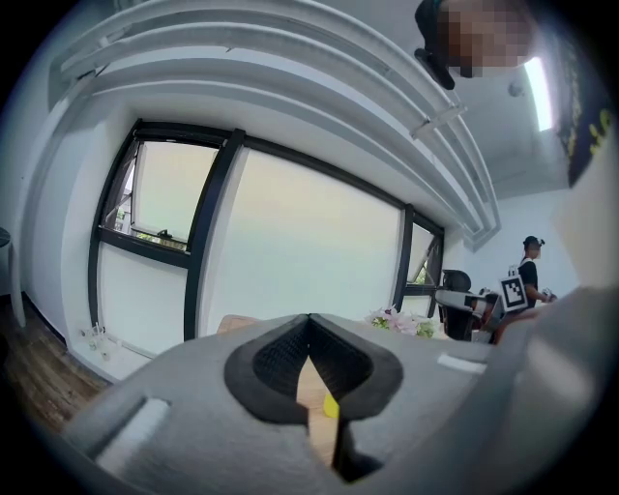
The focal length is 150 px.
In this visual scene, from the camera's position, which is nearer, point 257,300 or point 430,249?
point 257,300

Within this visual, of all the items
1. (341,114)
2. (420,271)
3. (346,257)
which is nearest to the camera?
(341,114)

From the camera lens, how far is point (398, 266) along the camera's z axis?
1341 millimetres

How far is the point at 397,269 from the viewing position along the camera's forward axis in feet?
4.404

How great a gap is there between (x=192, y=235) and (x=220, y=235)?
17.0cm

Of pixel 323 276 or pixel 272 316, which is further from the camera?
pixel 323 276

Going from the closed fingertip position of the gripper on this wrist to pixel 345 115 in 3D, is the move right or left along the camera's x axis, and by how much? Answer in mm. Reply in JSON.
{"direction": "right", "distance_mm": 233}

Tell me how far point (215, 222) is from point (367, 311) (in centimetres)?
140.4

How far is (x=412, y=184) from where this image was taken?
1.010m

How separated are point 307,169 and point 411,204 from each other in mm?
1154

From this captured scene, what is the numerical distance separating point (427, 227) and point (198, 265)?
7.563ft

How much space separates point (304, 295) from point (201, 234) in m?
0.774

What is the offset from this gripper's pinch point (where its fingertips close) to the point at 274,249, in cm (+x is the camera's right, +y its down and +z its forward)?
(-24.7, -2.4, 85.1)

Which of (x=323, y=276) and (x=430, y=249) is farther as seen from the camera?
(x=430, y=249)

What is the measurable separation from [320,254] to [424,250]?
62.55 inches

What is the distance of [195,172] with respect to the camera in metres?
0.790

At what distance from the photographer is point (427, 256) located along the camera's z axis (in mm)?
1728

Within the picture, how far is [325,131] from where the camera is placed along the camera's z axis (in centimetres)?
73.7

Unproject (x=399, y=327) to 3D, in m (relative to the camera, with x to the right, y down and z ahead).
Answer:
(0.295, 0.269, 0.400)

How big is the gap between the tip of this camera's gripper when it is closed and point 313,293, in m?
0.989

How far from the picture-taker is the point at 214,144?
76.7 centimetres

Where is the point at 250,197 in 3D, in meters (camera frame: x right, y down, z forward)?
(-0.394, -0.321, 0.914)

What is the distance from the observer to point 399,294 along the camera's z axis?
1.268 metres

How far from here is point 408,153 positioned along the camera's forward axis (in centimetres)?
95.4

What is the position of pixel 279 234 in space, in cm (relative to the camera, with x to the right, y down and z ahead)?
(-20.9, -7.6, 97.4)

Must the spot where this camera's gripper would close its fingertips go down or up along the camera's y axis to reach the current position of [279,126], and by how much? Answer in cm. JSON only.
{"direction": "up", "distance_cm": 79.0}

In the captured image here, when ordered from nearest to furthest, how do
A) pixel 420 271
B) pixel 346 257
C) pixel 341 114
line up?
1. pixel 341 114
2. pixel 346 257
3. pixel 420 271
